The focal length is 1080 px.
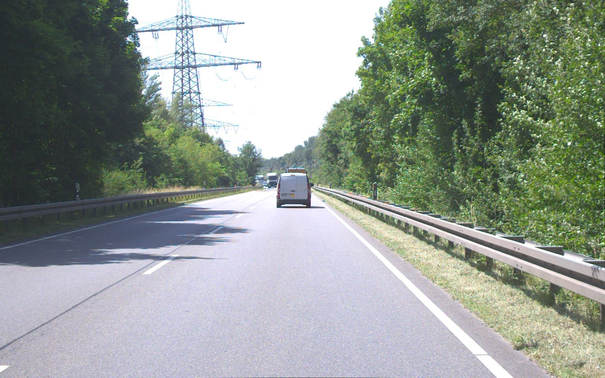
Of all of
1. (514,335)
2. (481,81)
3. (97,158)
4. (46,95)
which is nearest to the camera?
(514,335)

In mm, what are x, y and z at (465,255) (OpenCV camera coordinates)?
(2771, 1173, 18153)

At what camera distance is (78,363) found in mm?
8795

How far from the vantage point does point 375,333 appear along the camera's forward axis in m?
10.5

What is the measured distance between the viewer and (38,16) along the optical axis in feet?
94.3

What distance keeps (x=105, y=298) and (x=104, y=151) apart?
38.0 metres

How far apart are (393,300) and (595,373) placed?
211 inches

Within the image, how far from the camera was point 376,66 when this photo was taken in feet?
192

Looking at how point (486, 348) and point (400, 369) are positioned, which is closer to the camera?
point (400, 369)

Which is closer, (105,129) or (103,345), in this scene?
(103,345)

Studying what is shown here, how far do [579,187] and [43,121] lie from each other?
30749 mm

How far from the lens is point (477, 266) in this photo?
16.2 meters

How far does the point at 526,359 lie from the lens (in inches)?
352

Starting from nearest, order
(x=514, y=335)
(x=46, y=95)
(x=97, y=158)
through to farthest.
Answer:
(x=514, y=335), (x=46, y=95), (x=97, y=158)

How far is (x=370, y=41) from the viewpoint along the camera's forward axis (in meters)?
58.6

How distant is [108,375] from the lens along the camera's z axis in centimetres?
828

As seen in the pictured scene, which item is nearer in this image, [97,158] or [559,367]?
[559,367]

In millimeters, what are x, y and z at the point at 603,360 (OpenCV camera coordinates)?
(2328, 1340, 8280)

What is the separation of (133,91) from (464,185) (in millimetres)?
15797

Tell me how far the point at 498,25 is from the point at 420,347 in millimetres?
21480

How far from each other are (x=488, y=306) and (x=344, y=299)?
1931mm

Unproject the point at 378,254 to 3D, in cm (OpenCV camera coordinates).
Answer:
(151, 133, 2097)

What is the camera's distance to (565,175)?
589 inches
